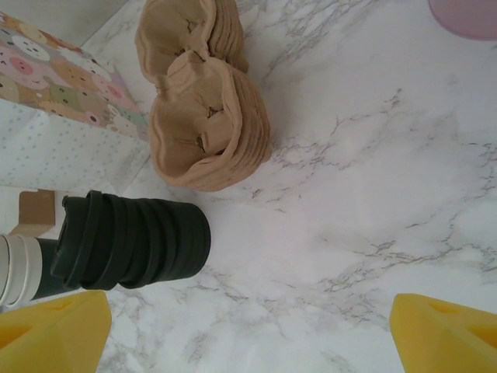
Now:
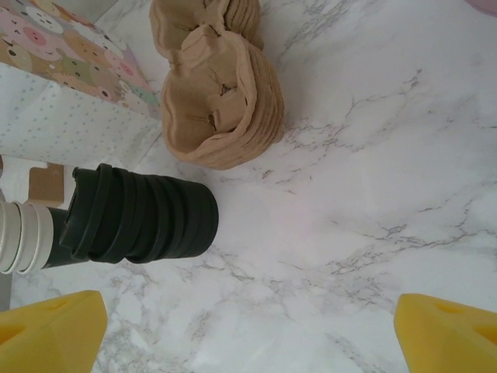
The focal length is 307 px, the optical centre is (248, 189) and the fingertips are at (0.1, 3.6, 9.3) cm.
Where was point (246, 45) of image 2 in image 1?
[230, 71]
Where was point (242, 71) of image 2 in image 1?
[227, 97]
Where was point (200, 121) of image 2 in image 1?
[189, 144]
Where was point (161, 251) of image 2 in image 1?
[155, 274]
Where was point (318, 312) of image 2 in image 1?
[313, 331]
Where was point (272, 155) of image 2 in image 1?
[261, 175]
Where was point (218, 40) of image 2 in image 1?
[203, 66]
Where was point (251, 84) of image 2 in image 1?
[237, 109]
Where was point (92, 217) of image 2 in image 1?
[84, 245]
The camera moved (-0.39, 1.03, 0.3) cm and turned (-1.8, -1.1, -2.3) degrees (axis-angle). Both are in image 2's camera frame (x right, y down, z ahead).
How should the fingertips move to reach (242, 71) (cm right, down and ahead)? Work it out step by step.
In image 1: (227, 97)
Lens distortion: small
Corrected for the turn = (227, 97) rotated by (1.8, 1.1, 2.3) degrees = (237, 86)
Parallax in y = 86 − 71 = 15 px
Pixels from centre = 86 − 189 = -103 px
Depth = (focal length × move down − pixels from centre × move ahead) ÷ parallax = (307 × 1.03 − (-103) × 0.3) ÷ 15 = (316.21 − (-30.9)) ÷ 15 = 347.11 ÷ 15 = 23.1 cm
Right of the camera = (x − centre x) × depth ÷ focal length = (242 − 248) × 23.1 ÷ 307 = -0.5 cm
Down from the camera = (y − centre y) × depth ÷ focal length = (71 − 189) × 23.1 ÷ 307 = -8.9 cm
From the fingertips = (right, down, depth) − fingertips = (-0.5, -8.9, 23.1) − (0.1, 3.6, 9.3) = (-0.6, -12.5, 13.8) cm
Would the fingertips close on that exact spot? no
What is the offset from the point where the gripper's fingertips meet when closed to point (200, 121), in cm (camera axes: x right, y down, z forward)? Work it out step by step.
In image 1: (189, 144)
Lens distortion: small
Corrected for the turn = (189, 144) rotated by (1.8, 1.1, 2.3) degrees = (197, 132)
Parallax in y = 132 − 121 = 11 px
Pixels from centre = 132 − 189 = -57 px
Depth = (focal length × move down − pixels from centre × move ahead) ÷ parallax = (307 × 1.03 − (-57) × 0.3) ÷ 11 = (316.21 − (-17.1)) ÷ 11 = 333.31 ÷ 11 = 30.3 cm
Right of the camera = (x − centre x) × depth ÷ focal length = (200 − 248) × 30.3 ÷ 307 = -4.7 cm
Down from the camera = (y − centre y) × depth ÷ focal length = (121 − 189) × 30.3 ÷ 307 = -6.7 cm
From the fingertips = (right, down, depth) − fingertips = (-4.7, -6.7, 30.3) − (0.1, 3.6, 9.3) = (-4.8, -10.3, 21.0) cm
Would the fingertips close on that exact spot? no
